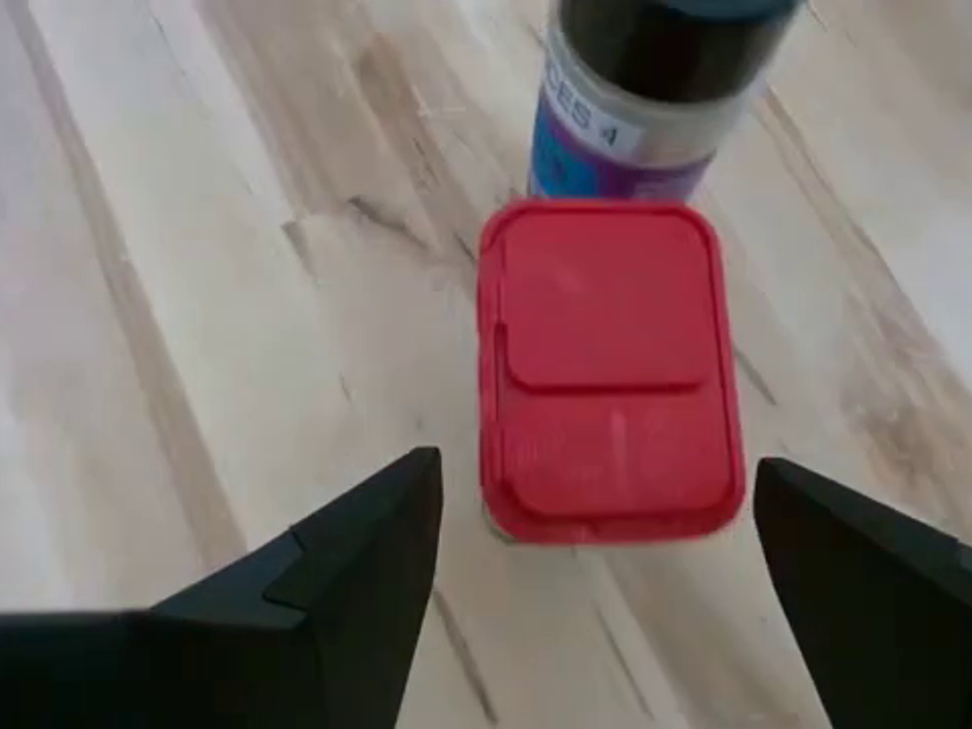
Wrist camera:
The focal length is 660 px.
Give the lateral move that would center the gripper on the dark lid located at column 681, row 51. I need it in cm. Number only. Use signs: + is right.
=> 1.4
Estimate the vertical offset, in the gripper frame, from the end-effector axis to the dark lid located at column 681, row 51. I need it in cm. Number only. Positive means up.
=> 6.7
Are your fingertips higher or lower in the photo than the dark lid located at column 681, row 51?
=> lower
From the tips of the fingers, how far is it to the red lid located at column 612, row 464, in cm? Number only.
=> 0.7
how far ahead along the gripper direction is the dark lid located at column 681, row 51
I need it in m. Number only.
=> 0.029
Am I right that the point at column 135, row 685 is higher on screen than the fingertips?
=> no
